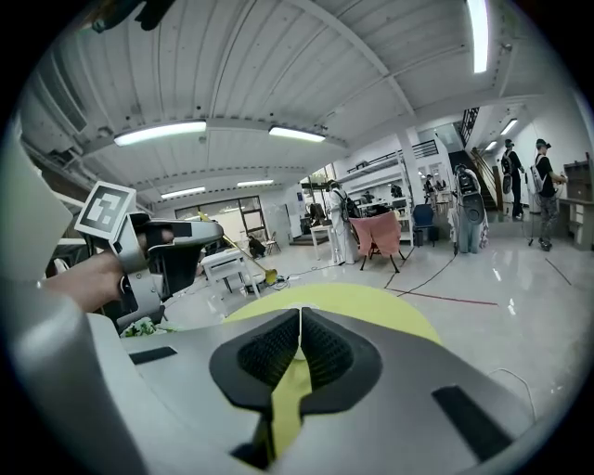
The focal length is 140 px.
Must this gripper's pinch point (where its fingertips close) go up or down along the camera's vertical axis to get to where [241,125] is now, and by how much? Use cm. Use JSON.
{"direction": "up", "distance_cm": 201.8}

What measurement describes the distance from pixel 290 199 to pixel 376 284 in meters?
4.737

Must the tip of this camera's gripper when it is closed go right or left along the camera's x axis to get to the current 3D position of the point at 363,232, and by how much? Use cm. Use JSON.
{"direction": "right", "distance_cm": 90.6}

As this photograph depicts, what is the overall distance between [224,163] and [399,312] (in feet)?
14.339

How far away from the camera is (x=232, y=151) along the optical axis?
2848 millimetres

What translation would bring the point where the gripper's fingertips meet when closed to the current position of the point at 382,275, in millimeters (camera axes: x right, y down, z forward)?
(1202, 469, 1728)

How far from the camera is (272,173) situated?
4460mm

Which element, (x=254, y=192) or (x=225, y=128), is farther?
(x=254, y=192)

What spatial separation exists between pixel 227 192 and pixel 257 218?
1.502 m

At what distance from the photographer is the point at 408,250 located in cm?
233.5

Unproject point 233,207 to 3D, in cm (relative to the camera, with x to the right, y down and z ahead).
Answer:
(-251.3, -119.4, 492.4)

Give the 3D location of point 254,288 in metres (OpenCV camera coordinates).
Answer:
(-0.684, 0.752, 1.992)

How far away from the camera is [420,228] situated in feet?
8.022

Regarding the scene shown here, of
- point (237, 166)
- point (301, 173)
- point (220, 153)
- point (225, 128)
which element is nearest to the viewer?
point (225, 128)

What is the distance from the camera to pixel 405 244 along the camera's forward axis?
2.699 m

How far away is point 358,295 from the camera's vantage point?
0.454 meters

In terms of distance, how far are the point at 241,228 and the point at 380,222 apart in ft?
15.496

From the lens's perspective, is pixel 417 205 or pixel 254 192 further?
pixel 254 192

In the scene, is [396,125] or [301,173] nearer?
[396,125]

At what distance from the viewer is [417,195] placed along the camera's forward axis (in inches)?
102.02

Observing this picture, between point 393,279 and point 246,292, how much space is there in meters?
2.463

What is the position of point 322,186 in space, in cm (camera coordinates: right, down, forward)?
(95.7, -224.7, 579.8)

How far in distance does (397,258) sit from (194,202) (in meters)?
6.230

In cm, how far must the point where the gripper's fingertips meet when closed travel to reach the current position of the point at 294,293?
48.6

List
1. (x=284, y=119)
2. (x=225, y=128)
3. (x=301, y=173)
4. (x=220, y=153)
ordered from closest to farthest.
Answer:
1. (x=225, y=128)
2. (x=284, y=119)
3. (x=220, y=153)
4. (x=301, y=173)

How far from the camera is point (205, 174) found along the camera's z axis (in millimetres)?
3297

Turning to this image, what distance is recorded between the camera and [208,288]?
2995mm
